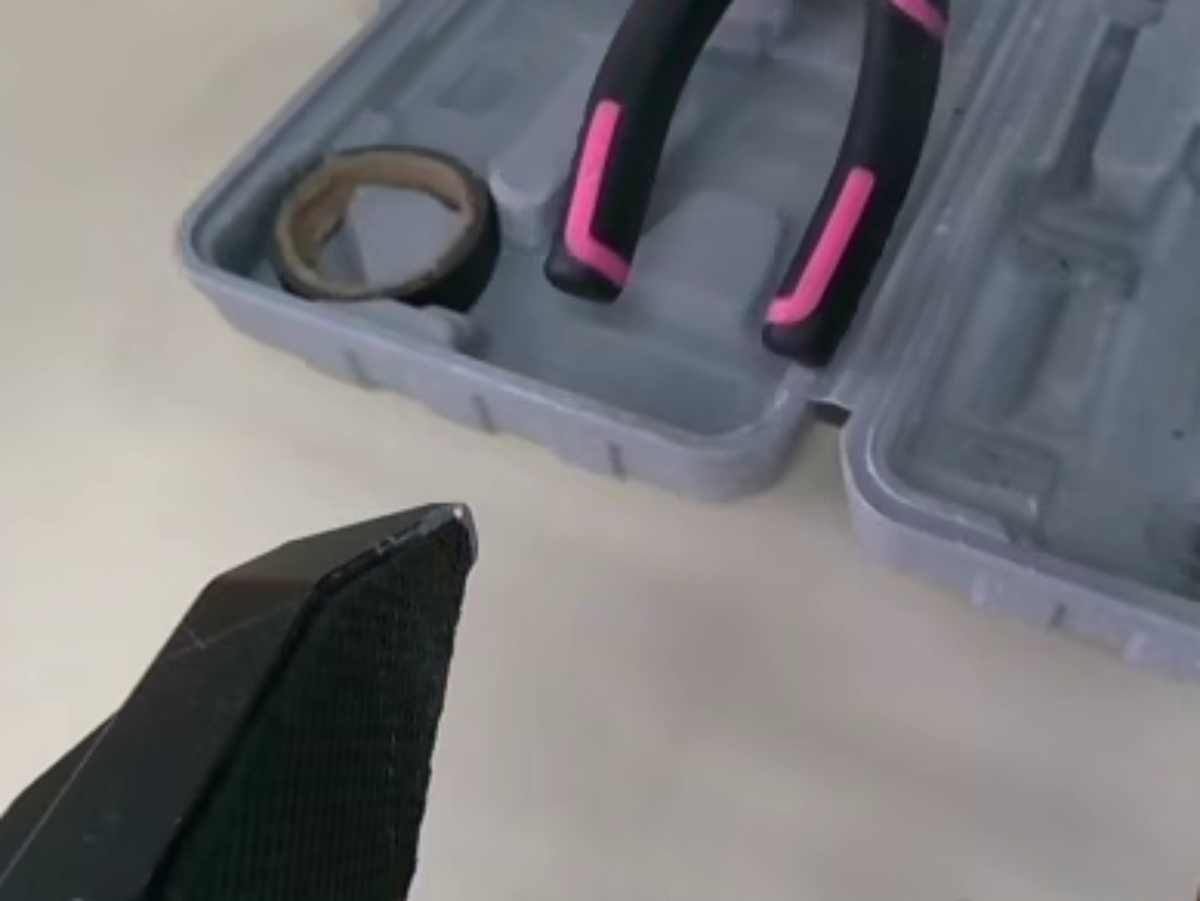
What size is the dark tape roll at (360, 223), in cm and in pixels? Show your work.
Physical span ≈ 4.2 cm
Endpoints: (277, 218), (498, 233)
Span in the image = √((498 − 277)² + (233 − 218)²) = 222 px
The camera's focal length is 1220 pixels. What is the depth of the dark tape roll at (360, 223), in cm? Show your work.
Distance = focal length × physical span ÷ span in the image = 1220 × 4.2 ÷ 222 = 23.1 cm
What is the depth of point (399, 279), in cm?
22.4
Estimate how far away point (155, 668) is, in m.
0.068
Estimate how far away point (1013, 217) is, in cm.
23.6
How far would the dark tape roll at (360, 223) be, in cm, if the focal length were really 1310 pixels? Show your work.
Distance = focal length × physical span ÷ span in the image = 1310 × 4.2 ÷ 222 = 24.8 cm
